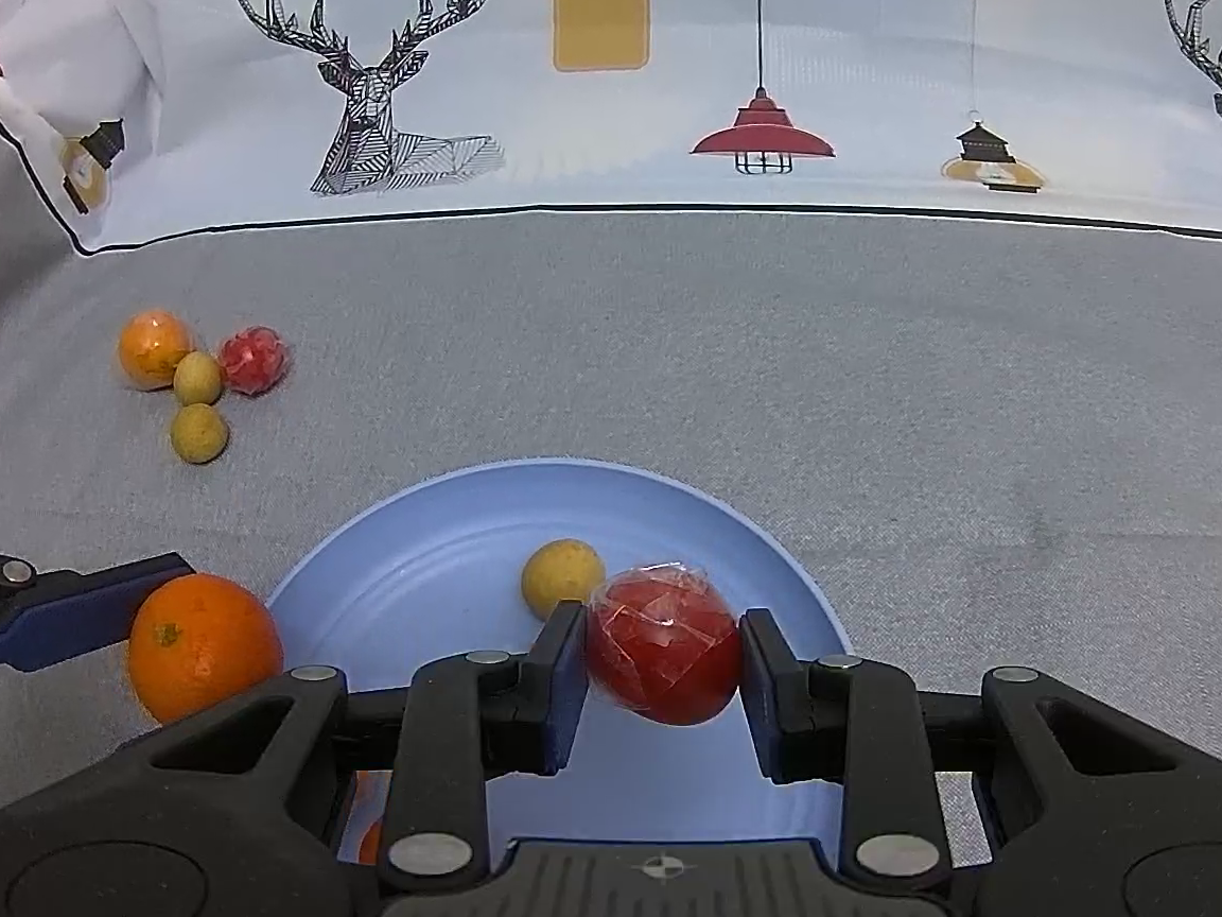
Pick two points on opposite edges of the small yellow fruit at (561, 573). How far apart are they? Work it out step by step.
Actual span ≈ 2.8 cm
Opposite edges: (521, 593), (598, 556)
Span in pixels = √((598 - 521)² + (593 - 556)²) = 85 px
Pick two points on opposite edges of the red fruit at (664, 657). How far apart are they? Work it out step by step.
Actual span ≈ 2.8 cm
Opposite edges: (664, 566), (664, 723)
Span in pixels = 723 - 566 = 157 px
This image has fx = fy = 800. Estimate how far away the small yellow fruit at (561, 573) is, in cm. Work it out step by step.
Distance = focal length × actual span / span in pixels = 800 × 2.8 / 85 = 26.4 cm
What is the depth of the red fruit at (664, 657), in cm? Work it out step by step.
Distance = focal length × actual span / span in pixels = 800 × 2.8 / 157 = 14.3 cm
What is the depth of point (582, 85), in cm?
45.9
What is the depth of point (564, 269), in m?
0.380
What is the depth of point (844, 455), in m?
0.299
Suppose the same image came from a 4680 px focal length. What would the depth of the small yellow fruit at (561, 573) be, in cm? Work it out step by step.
Distance = focal length × actual span / span in pixels = 4680 × 2.8 / 85 = 154.2 cm
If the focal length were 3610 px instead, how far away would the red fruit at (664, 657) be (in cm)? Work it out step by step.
Distance = focal length × actual span / span in pixels = 3610 × 2.8 / 157 = 64.4 cm
